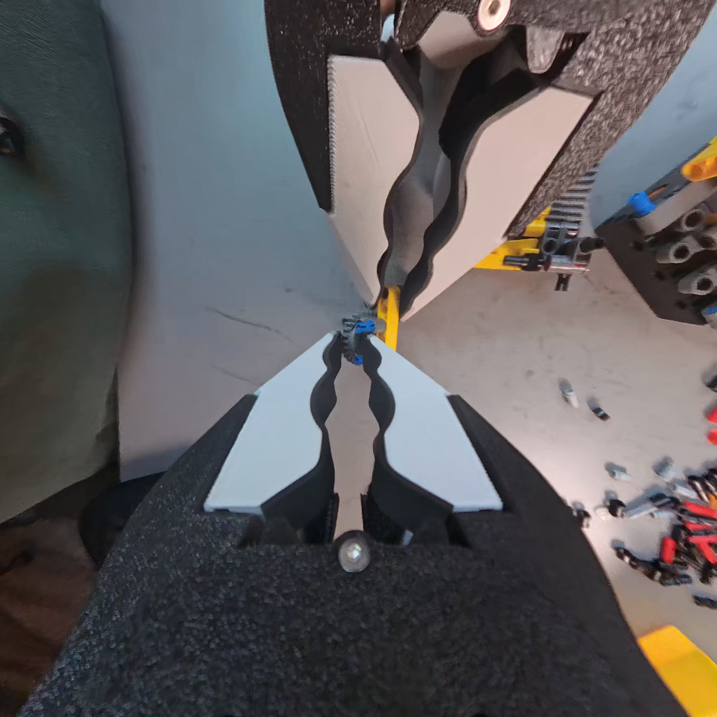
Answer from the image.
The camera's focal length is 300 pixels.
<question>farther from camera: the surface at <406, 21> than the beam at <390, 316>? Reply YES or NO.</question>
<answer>NO</answer>
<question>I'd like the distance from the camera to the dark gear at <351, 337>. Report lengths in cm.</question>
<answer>14.5 cm</answer>
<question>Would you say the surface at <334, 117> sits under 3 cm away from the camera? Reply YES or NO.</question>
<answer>NO</answer>
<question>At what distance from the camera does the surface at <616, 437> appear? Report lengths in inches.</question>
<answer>6.7 in</answer>
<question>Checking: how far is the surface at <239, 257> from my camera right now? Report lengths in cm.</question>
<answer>17.4 cm</answer>
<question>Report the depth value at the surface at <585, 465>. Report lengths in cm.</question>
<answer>17.8 cm</answer>
